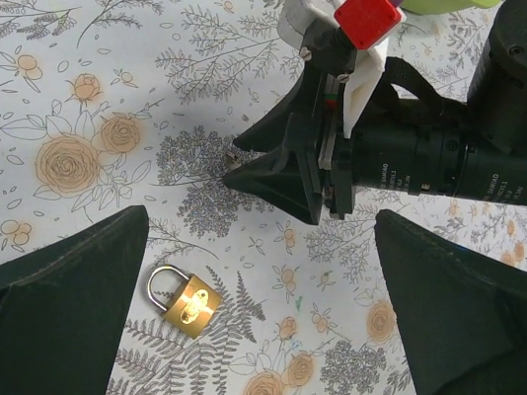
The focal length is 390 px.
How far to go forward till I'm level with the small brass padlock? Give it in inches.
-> 0.8 in
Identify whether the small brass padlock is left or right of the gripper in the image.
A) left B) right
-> A
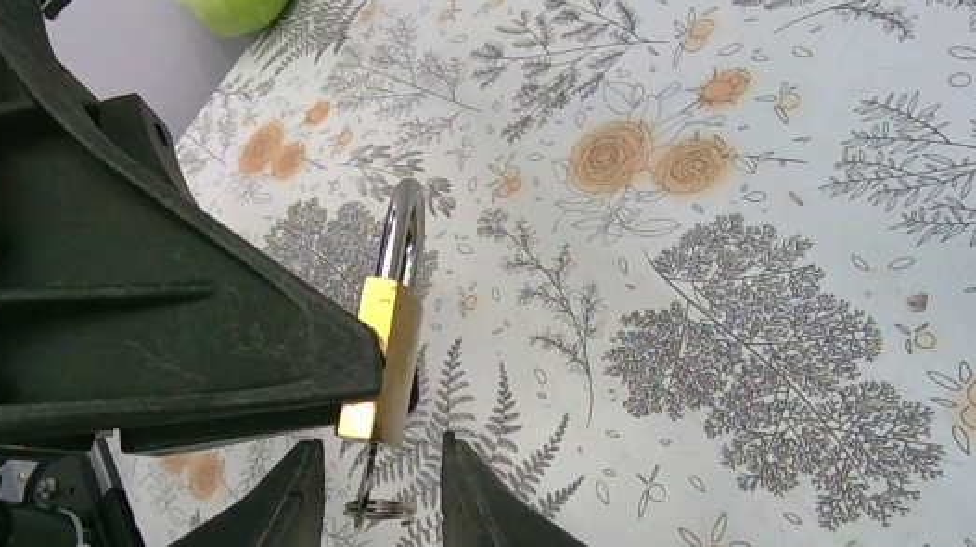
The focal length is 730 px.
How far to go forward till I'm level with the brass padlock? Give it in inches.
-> 0.6 in
